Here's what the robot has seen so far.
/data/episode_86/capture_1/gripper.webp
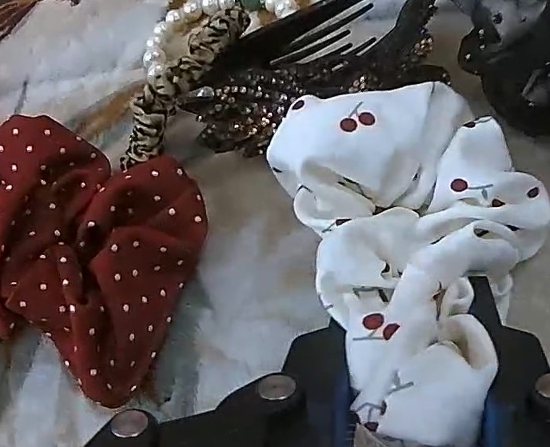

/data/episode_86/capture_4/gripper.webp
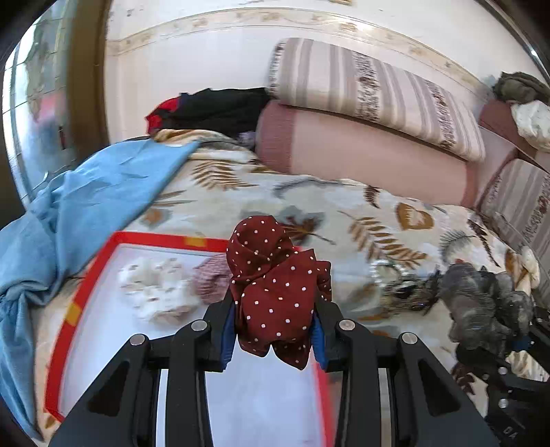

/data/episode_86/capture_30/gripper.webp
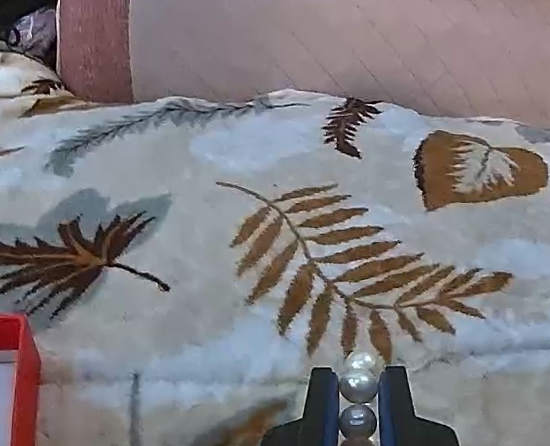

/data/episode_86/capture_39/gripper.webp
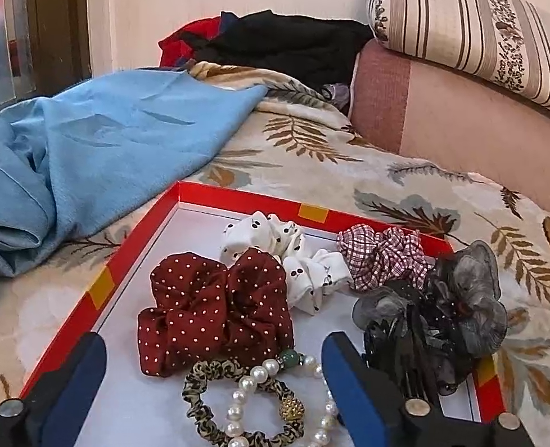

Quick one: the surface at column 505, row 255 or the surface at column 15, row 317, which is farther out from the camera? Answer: surface at column 505, row 255
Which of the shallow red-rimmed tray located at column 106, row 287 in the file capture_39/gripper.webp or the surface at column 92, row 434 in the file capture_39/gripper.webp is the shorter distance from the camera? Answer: surface at column 92, row 434 in the file capture_39/gripper.webp
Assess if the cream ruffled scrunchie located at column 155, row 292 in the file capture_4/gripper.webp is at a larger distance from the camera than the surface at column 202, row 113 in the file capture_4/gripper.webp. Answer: No.
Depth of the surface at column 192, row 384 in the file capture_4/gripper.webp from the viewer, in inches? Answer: 1.9
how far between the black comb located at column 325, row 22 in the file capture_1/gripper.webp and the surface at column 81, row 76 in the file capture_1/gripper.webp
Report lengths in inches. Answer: 4.7
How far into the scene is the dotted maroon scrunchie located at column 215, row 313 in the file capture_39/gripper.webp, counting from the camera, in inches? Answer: 6.9
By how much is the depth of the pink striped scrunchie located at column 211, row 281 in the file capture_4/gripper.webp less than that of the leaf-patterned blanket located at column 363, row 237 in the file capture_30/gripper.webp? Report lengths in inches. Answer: 4.1
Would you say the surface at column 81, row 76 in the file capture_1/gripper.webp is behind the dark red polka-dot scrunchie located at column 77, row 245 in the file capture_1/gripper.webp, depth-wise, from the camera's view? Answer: Yes.
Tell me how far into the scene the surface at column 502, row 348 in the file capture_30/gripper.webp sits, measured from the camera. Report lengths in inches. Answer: 9.3
